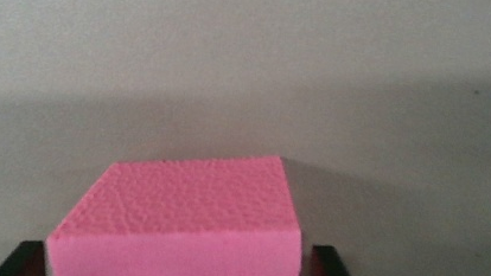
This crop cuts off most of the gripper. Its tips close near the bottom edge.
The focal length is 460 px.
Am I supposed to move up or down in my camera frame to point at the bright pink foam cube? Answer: Up.
